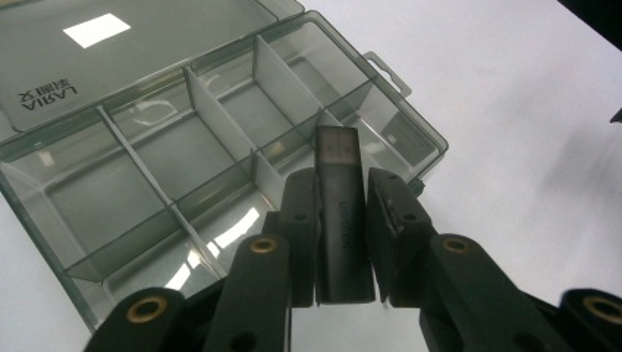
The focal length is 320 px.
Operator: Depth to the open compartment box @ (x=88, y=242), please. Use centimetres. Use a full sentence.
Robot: Measured from the camera, the open compartment box @ (x=88, y=242) is 16.7 centimetres away.
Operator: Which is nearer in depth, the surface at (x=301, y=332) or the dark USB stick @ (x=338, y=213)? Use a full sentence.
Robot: Of the surface at (x=301, y=332) and the dark USB stick @ (x=338, y=213), the camera is closer to the dark USB stick @ (x=338, y=213).
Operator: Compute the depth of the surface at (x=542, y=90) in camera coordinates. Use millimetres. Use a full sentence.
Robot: The surface at (x=542, y=90) has a depth from the camera of 299 millimetres.
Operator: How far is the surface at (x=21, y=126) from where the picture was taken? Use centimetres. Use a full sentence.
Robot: Looking through the camera, the surface at (x=21, y=126) is about 17.3 centimetres away.
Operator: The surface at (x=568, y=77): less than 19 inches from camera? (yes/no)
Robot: Yes
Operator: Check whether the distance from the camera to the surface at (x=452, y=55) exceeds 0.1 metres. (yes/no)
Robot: Yes
